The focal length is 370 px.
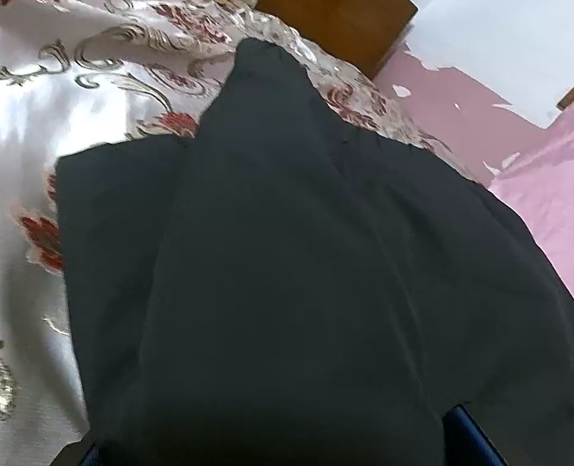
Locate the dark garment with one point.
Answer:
(299, 273)

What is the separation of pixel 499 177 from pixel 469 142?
39.2cm

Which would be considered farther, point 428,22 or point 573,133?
point 428,22

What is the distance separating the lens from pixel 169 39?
28.3 centimetres

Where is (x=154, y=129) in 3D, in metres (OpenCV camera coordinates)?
(-0.081, -0.067, 0.211)

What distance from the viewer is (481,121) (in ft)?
3.909

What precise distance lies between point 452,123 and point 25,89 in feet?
4.678

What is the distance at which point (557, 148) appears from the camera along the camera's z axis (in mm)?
784

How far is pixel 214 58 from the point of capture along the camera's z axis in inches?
14.19

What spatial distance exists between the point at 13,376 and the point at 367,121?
0.741 m

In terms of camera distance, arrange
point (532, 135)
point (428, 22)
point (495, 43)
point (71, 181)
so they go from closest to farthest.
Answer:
point (71, 181) → point (532, 135) → point (495, 43) → point (428, 22)

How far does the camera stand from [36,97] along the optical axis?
0.164 meters

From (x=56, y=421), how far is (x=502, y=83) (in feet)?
5.014

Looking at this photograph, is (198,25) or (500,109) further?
(500,109)

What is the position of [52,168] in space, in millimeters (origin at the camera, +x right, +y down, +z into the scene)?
(-108, -35, 144)

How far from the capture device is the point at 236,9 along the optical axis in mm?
1093

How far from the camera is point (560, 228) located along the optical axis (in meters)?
0.738

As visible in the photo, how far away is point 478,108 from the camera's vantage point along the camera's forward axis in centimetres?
121.4
